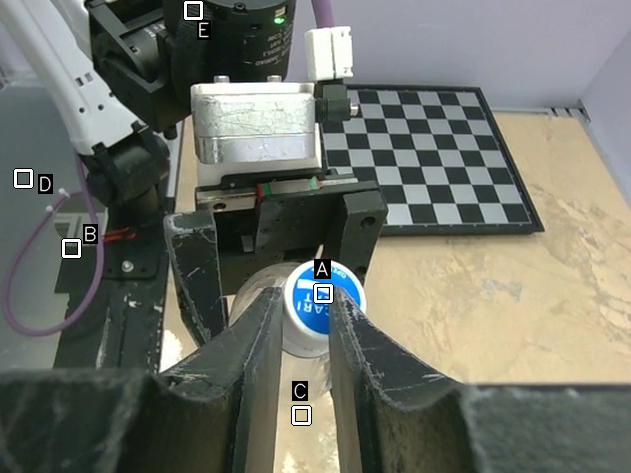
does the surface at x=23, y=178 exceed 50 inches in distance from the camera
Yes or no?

No.

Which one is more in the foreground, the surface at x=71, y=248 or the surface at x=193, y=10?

surface at x=193, y=10

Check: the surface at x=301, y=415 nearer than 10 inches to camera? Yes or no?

No.

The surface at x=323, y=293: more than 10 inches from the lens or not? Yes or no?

No.

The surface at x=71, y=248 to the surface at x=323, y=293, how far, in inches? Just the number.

20.1

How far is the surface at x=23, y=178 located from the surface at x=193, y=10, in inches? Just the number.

20.9

